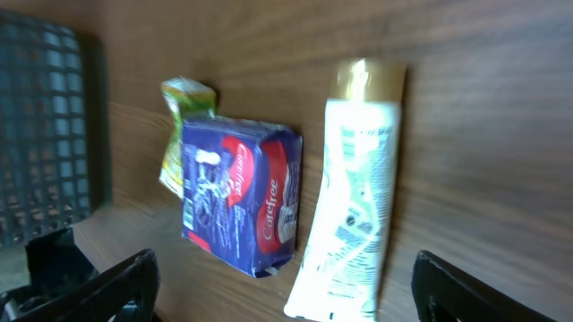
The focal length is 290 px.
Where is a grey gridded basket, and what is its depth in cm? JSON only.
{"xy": [55, 156], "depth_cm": 48.1}
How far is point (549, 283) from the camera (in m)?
0.166
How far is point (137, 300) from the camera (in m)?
0.082
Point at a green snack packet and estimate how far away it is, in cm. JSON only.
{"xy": [190, 97], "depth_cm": 29.9}
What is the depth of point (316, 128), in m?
0.251
